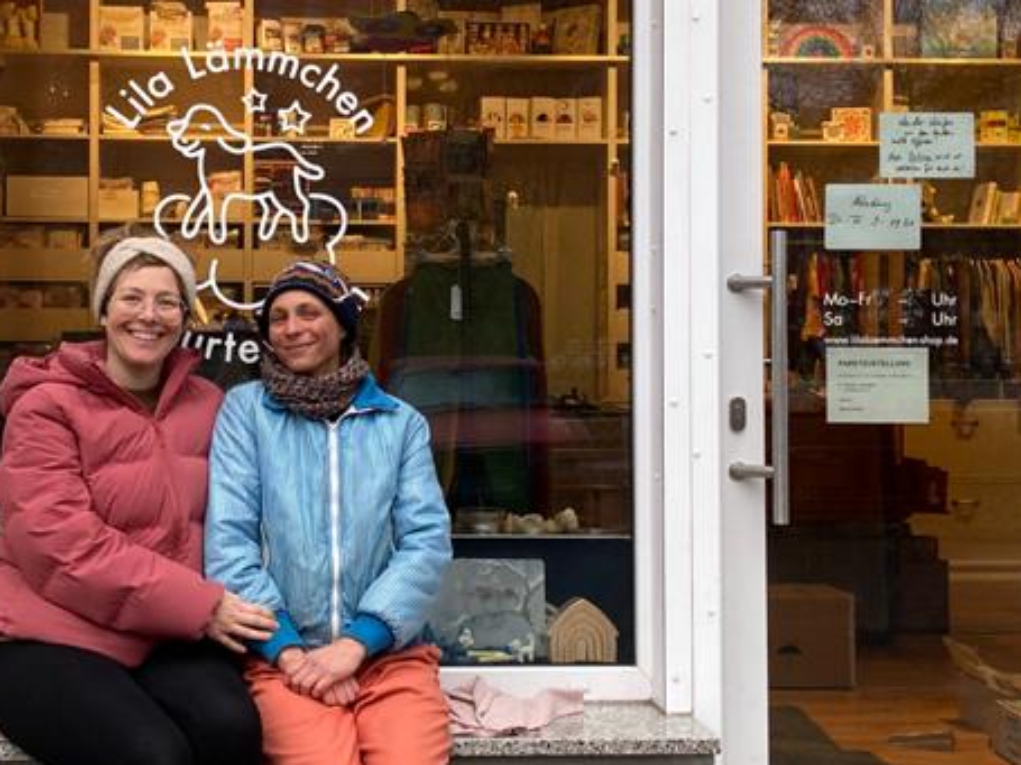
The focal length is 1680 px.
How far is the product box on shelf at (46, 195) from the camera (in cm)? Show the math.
Opposite edges: (4, 197), (89, 199)
Physical size ≈ 19.8 cm
Size in the image = √((89 − 4)² + (199 − 197)²) = 85 px
Distance = focal length × physical size ÷ size in the image = 1680 × 19.8 ÷ 85 = 391.3 cm
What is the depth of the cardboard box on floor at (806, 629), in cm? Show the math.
Opposite edges: (812, 583), (812, 690)
Physical size ≈ 22.6 cm
Size in the image = 690 − 583 = 107 px
Distance = focal length × physical size ÷ size in the image = 1680 × 22.6 ÷ 107 = 354.8 cm
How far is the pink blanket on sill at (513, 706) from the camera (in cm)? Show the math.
Opposite edges: (448, 706), (582, 706)
Physical size ≈ 26.7 cm
Size in the image = 582 − 448 = 134 px
Distance = focal length × physical size ÷ size in the image = 1680 × 26.7 ÷ 134 = 334.7 cm
